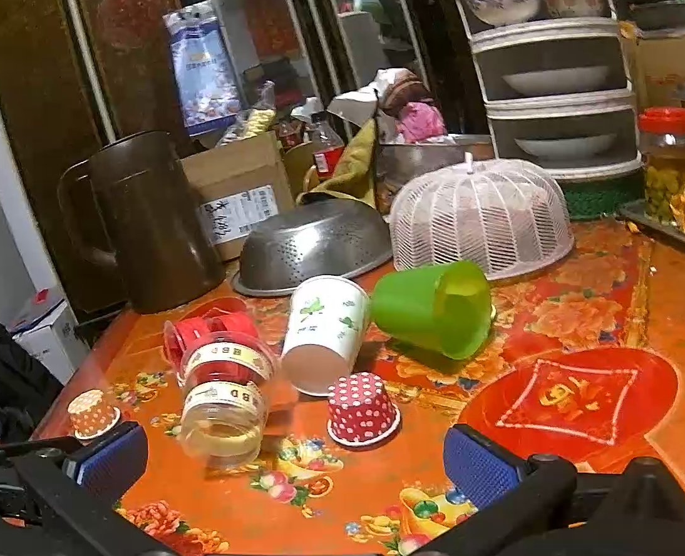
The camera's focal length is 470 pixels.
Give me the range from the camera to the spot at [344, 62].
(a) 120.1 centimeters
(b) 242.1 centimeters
(a)
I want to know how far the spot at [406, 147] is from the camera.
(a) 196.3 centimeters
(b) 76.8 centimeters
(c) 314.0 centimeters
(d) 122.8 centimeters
(b)
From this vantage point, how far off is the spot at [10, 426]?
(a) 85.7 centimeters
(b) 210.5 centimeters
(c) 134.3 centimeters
(a)
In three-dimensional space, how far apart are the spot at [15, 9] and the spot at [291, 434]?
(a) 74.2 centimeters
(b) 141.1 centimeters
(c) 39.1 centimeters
(b)
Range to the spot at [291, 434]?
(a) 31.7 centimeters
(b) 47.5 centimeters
(a)
